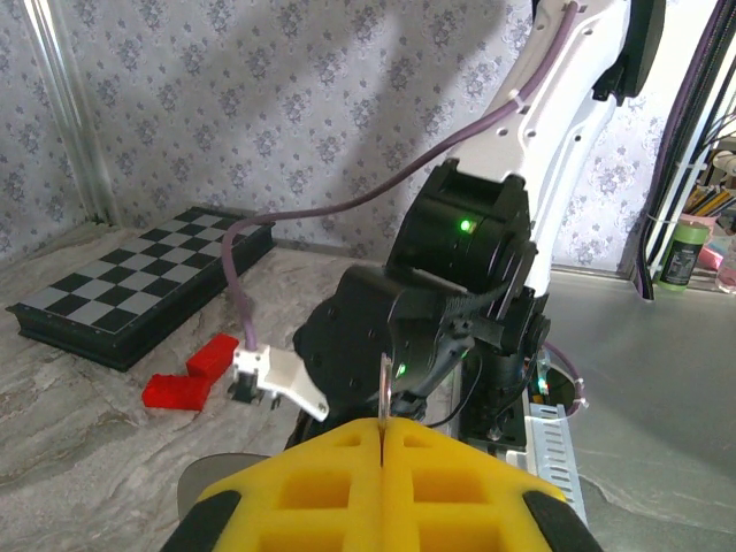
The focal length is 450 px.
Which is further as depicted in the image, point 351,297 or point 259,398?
point 259,398

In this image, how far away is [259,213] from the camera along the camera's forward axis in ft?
2.848

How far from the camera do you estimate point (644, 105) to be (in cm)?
64.4

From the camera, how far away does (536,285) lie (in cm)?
43.8

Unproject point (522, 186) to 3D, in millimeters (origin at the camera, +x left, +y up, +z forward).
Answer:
(-95, 57, 286)

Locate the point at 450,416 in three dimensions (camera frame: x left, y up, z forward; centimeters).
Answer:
(-8.4, -15.3, 49.3)

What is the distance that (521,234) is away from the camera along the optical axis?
28.6 centimetres

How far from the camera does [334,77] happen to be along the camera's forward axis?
714 millimetres

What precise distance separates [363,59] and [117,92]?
1.481 feet

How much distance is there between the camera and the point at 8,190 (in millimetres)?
734

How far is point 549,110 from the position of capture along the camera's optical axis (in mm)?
304

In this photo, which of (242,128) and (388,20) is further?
(242,128)

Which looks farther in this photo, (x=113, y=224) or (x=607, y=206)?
(x=113, y=224)

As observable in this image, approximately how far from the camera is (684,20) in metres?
0.584

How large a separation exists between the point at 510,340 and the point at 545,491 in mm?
404

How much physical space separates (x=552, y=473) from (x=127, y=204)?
0.898 metres

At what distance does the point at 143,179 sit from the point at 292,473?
37.28 inches
